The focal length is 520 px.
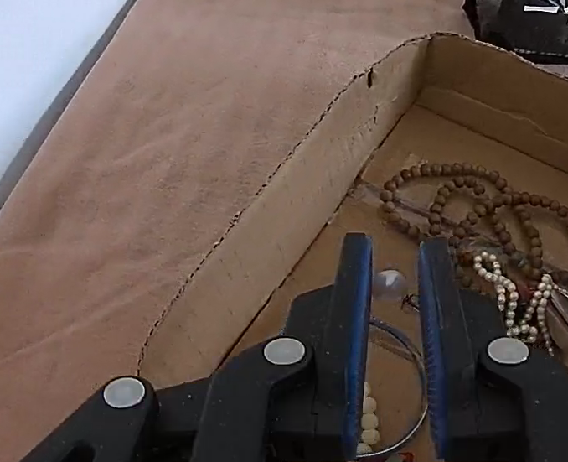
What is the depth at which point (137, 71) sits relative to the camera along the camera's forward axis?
355mm

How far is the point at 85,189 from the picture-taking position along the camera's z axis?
0.300 m

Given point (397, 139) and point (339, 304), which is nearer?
point (339, 304)

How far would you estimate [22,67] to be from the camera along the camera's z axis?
1.009 ft

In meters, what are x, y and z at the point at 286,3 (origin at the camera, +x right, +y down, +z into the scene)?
(-0.002, -0.189, 0.406)

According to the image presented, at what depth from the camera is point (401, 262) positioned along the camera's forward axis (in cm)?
26.5

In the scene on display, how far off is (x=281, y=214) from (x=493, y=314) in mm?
153

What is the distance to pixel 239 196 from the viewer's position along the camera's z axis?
0.296m

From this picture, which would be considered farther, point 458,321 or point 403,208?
point 403,208

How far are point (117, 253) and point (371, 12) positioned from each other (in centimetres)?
28.0

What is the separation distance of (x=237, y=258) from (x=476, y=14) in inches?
11.67

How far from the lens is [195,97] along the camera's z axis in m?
0.342

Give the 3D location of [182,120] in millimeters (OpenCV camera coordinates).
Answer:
(-68, -70, 331)

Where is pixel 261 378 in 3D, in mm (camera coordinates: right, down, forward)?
(-4, 24, 82)

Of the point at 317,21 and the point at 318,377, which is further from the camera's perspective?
the point at 317,21

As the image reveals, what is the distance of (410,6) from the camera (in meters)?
0.402

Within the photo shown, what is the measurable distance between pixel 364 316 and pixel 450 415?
2.8 centimetres

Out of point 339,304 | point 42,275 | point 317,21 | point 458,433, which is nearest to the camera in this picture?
point 458,433

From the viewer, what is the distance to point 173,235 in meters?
0.282

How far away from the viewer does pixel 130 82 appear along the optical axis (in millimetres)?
350

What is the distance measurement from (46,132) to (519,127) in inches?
12.99

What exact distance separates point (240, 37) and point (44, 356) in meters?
0.270

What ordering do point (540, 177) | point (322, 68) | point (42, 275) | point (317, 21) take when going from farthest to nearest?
point (317, 21)
point (322, 68)
point (540, 177)
point (42, 275)
